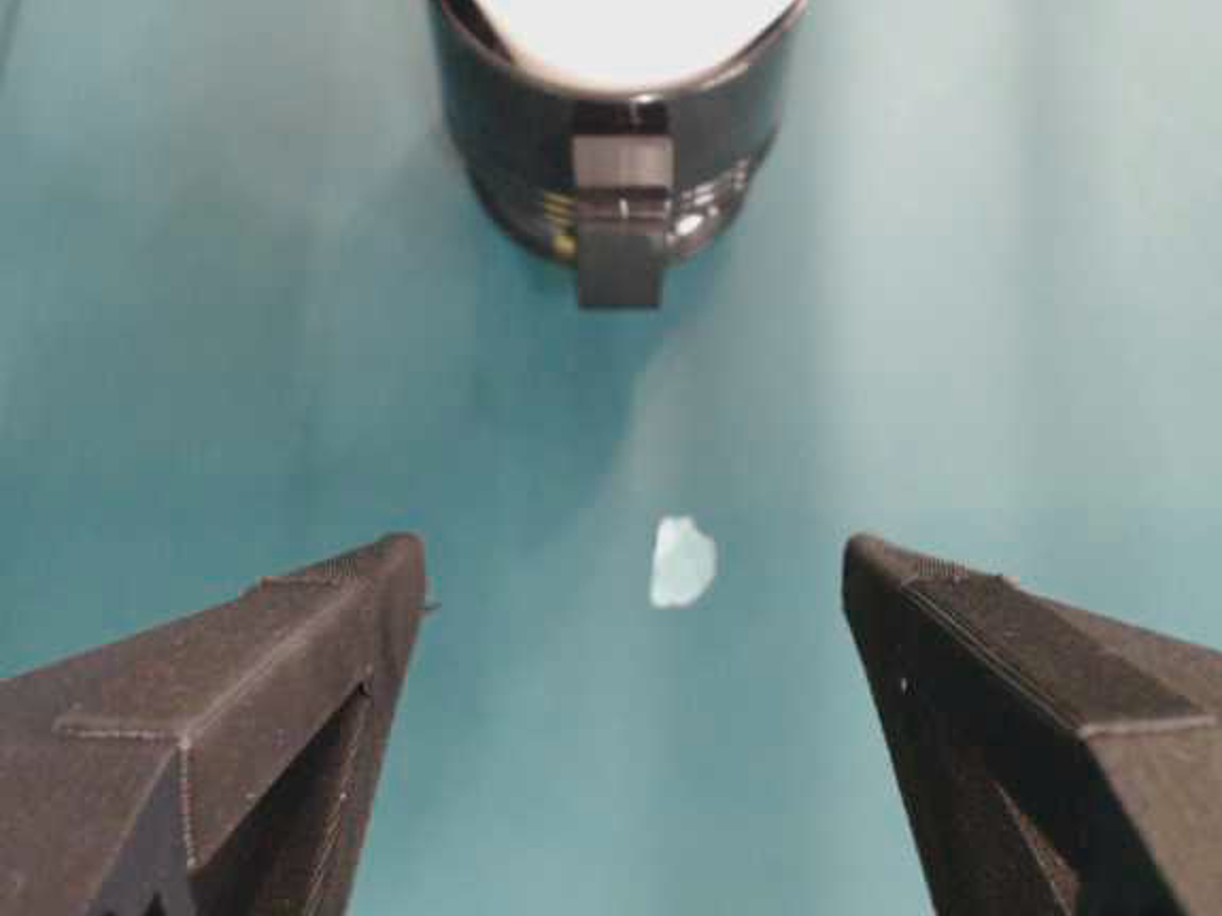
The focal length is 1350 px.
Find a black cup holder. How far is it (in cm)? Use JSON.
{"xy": [615, 147], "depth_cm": 21.8}
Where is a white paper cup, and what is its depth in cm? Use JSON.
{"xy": [628, 30], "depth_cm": 21.7}
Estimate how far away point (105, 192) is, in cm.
28.6
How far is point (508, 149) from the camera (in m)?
0.24
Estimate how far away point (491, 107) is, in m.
0.23
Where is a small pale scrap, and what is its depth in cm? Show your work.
Location: (685, 562)
Edge pixels: (683, 515), (683, 608)
Size in the image = 608 - 515 = 93 px
Physical size ~ 1.9 cm
Distance from the camera = focal length * physical size / size in the image = 1350 * 1.9 / 93 = 27.6 cm
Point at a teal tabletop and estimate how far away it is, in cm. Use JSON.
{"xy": [1108, 315], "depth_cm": 28.7}
